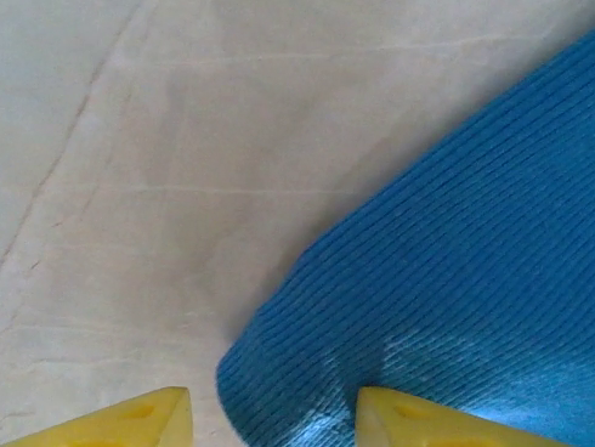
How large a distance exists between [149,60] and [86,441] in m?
0.059

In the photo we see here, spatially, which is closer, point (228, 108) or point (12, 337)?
point (228, 108)

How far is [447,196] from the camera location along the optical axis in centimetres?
8.4

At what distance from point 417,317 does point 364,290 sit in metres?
0.011

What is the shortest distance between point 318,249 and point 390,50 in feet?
0.119

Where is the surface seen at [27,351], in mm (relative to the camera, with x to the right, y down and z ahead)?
(-62, 30, 105)

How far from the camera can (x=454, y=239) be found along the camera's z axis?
87 mm

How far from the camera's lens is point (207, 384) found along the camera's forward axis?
0.109m

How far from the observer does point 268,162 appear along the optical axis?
0.083 metres

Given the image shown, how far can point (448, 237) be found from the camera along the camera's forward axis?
87mm

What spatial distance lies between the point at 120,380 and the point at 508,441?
3.25 inches

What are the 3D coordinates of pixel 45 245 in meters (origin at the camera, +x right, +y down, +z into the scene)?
(-0.050, 0.004, 0.091)

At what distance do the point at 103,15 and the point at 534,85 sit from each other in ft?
0.222

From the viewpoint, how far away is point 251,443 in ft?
0.336

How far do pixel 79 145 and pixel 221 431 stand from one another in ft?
0.255

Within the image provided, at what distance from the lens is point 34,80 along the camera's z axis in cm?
7.6

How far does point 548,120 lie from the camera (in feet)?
0.258

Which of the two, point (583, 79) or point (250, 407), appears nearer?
point (583, 79)

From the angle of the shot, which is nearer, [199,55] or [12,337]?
[199,55]

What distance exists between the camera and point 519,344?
0.302 feet

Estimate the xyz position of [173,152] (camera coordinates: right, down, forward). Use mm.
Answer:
(-22, -12, 82)
